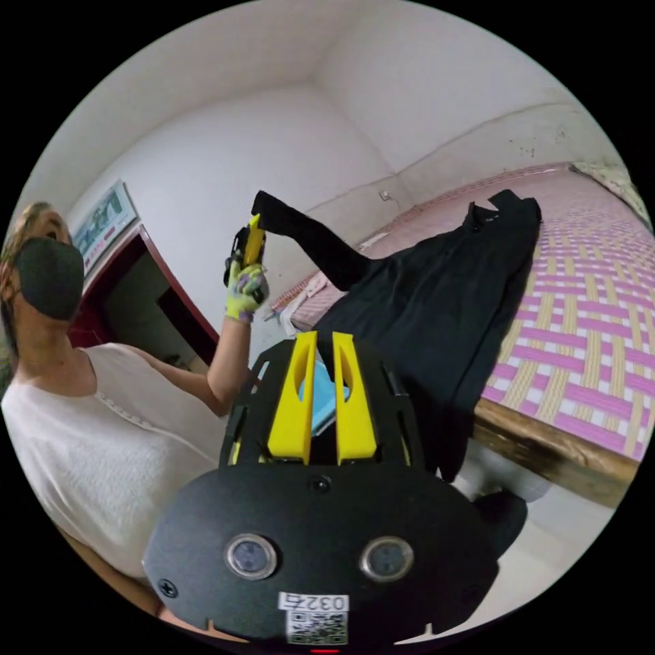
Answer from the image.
Query: For the log: distance between the surface at [179, 241] and the surface at [334, 217]?
Result: From the surface at [179, 241] to the surface at [334, 217] it is 1.41 metres.
Query: For the log: distance between the surface at [319, 192] and the surface at [244, 181]?
Result: From the surface at [319, 192] to the surface at [244, 181] it is 0.70 metres.
Query: For the log: distance between the surface at [205, 260] and the surface at [185, 278]?
Result: From the surface at [205, 260] to the surface at [185, 278] it is 0.22 metres.
Query: Quick one: depth of the surface at [244, 181]?
Result: The camera is separated from the surface at [244, 181] by 1.30 metres.
Query: From where this photo was taken, how far away is the surface at [334, 217]?
Result: The surface at [334, 217] appears at a camera distance of 1.64 metres.
Query: From where this photo was taken, how far away is the surface at [185, 278]?
Result: The surface at [185, 278] lies at roughly 1.31 metres from the camera.
